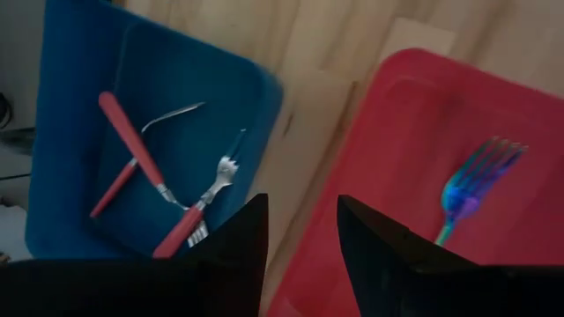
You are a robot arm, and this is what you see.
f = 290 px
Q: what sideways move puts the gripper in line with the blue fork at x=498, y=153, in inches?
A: Right by 5.5 in.
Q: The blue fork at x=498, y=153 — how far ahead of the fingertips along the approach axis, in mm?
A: Roughly 93 mm.
